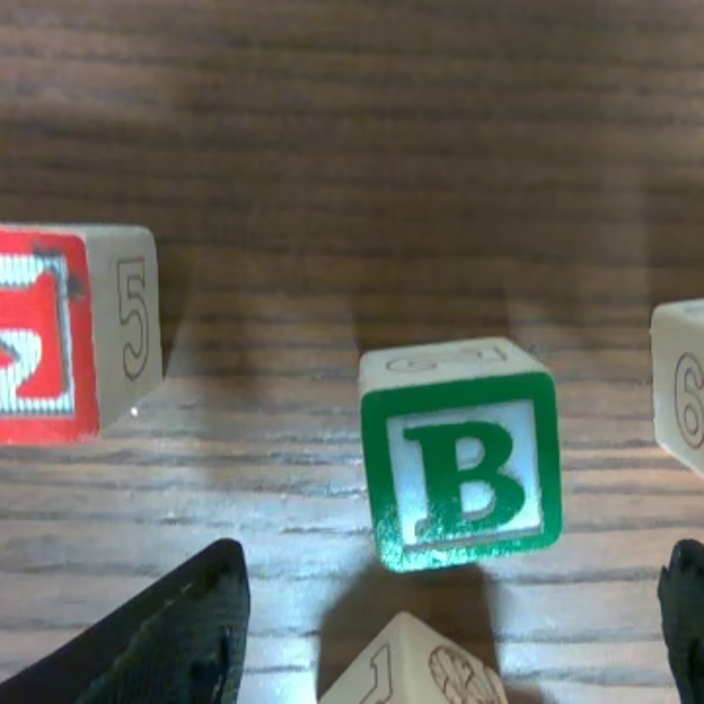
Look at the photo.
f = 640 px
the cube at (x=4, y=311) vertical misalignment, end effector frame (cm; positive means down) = -4.0
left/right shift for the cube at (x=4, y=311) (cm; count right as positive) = -5.9
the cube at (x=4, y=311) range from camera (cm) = 8.5
